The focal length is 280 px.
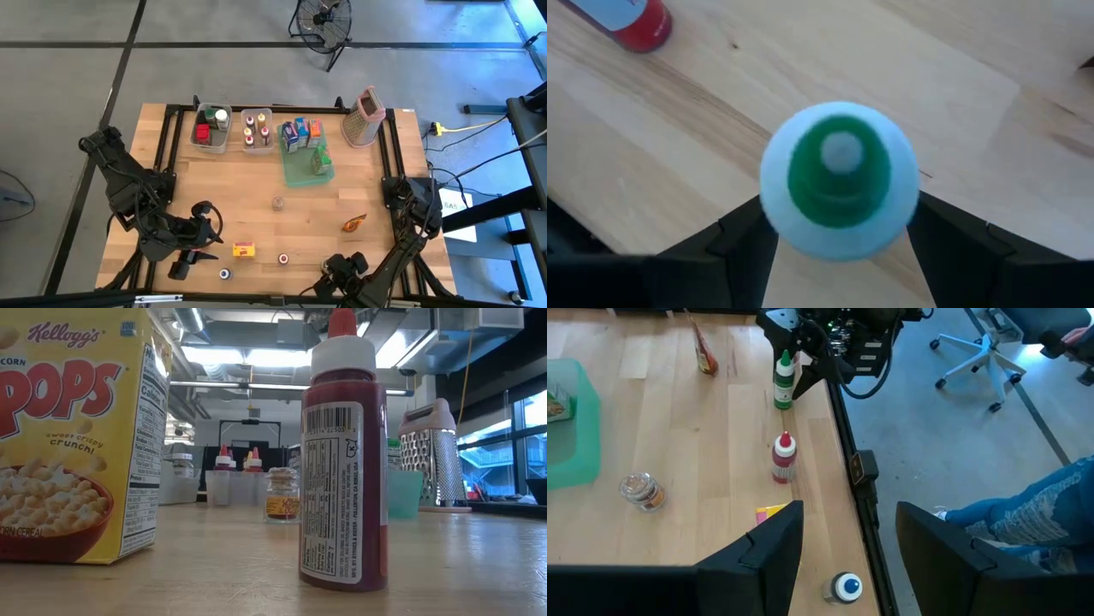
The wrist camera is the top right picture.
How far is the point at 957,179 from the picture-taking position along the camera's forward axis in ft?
0.452

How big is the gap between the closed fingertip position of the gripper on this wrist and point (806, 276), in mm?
53

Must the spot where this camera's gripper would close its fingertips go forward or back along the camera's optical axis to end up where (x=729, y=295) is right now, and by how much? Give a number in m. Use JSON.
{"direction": "back", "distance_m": 0.049}

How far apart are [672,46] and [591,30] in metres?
0.054

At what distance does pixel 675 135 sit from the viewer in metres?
0.152

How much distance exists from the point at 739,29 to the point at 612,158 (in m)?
0.101

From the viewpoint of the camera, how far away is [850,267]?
0.442 ft

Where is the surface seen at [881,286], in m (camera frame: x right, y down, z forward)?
(0.030, 0.064, 0.132)

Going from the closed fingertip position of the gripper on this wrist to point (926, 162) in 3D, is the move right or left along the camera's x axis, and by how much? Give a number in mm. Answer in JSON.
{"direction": "right", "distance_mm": 43}

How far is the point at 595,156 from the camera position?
0.154m

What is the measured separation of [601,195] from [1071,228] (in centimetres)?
23.9

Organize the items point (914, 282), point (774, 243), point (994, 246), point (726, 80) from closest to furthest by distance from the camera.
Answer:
1. point (994, 246)
2. point (774, 243)
3. point (914, 282)
4. point (726, 80)

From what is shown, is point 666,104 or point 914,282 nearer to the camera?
point 914,282

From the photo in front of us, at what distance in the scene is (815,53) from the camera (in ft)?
0.505

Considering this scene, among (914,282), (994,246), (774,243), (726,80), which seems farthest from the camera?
(726,80)

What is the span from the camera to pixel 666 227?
0.473ft

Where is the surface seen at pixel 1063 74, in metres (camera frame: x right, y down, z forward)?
(0.127, -0.040, 0.143)

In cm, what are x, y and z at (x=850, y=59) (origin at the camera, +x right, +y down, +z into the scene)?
(1.7, -5.1, 15.2)

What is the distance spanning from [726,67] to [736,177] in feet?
0.206

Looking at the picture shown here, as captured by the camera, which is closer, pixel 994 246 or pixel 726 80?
pixel 994 246

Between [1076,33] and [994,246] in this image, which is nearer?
[994,246]

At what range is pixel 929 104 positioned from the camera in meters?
0.145

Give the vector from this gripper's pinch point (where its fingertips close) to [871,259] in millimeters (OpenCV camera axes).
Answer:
(15, 34, 26)

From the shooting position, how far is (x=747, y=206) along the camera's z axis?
0.280ft

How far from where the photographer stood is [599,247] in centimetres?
14.6

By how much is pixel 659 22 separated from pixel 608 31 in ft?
0.082

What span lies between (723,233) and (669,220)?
96mm
